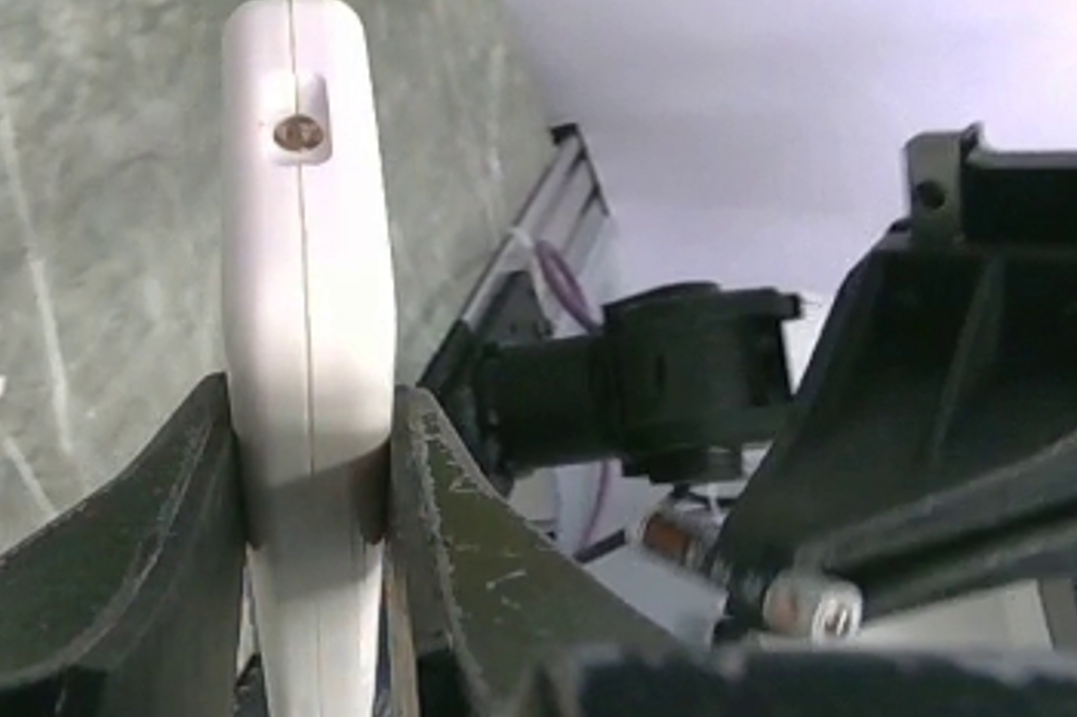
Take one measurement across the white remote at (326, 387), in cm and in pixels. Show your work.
Physical size ~ 1.6 cm
Edges: (231, 392), (390, 384)
Apparent size = sqrt((390 - 231)**2 + (392 - 384)**2) = 159 px
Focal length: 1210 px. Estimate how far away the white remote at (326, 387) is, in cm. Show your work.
Distance = focal length * physical size / apparent size = 1210 * 1.6 / 159 = 12.2 cm
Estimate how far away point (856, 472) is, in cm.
19.1
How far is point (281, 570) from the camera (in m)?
0.14
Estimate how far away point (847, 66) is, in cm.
75.2
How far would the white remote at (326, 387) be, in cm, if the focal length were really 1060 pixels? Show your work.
Distance = focal length * physical size / apparent size = 1060 * 1.6 / 159 = 10.7 cm
